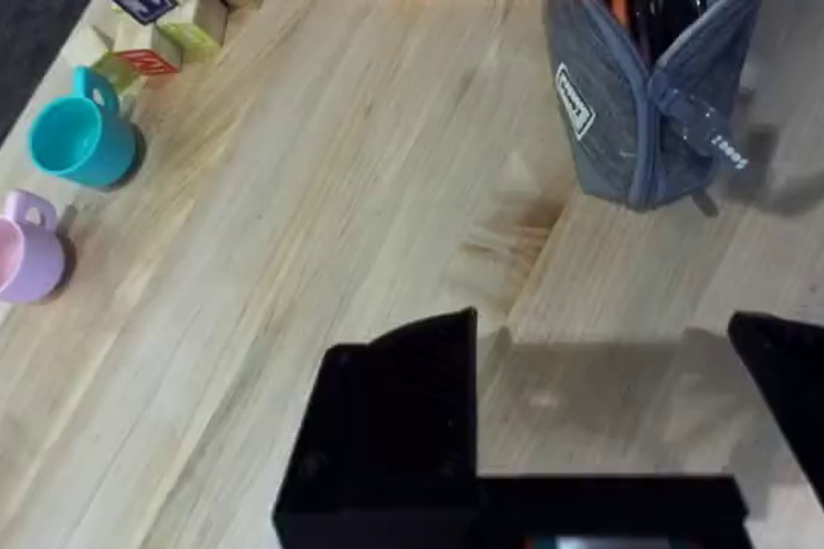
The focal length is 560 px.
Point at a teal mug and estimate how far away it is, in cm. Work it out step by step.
Position in the image: (81, 136)
Edges: (56, 174), (118, 100)
Size in pixels = √((118 - 56)² + (174 - 100)²) = 97 px
Physical size ≈ 6.4 cm
Distance from the camera = focal length · physical size / size in pixels = 560 · 6.4 / 97 = 36.9 cm
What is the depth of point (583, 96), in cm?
28.3
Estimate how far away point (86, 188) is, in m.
0.397
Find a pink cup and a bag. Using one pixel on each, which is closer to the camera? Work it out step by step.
Pink cup: pixel (28, 243), depth ≈ 35.5 cm
Bag: pixel (644, 113), depth ≈ 25.2 cm
Comparison: 25.2 < 35.5
Closer to the camera: bag
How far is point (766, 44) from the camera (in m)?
0.323
